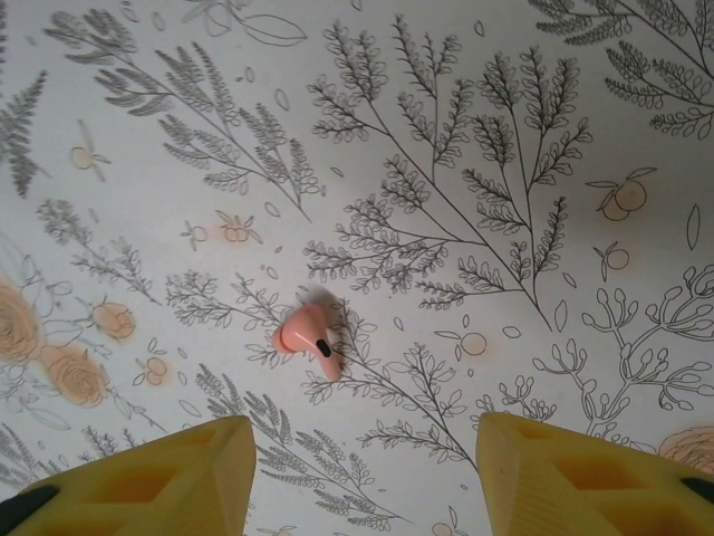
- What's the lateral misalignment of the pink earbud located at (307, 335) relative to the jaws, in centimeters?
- left 1.9 cm
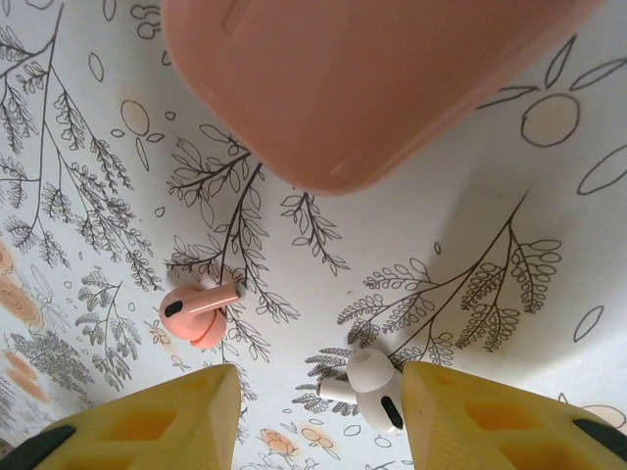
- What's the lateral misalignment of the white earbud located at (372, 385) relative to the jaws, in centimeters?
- right 1.4 cm
